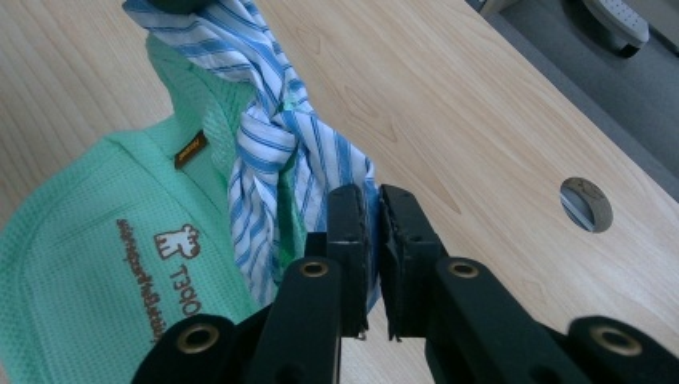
When you look at this picture and think about how far things are from the camera, which would you say is nearer, the point at column 426, row 52 or the small brown tag at column 189, row 149?
small brown tag at column 189, row 149

How far does the point at column 399, row 266 lie from the point of view of this shot (centimeters)? Round it. Just the number.
8

What's the camera depth reading for the point at column 220, row 55 (centimeters)? Round it. Just the number.
10

